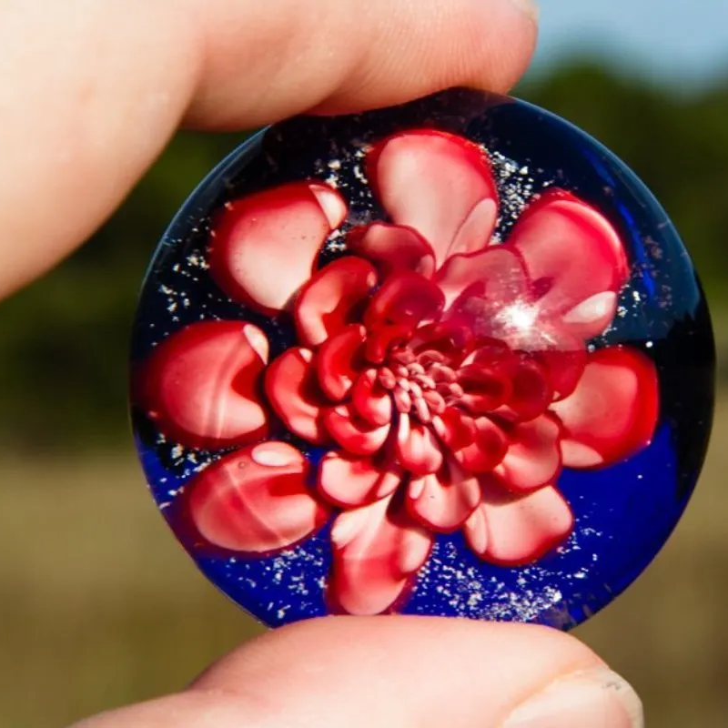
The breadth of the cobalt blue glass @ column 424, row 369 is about 1.5 inches.
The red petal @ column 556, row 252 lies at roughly 5.2 inches from the camera.
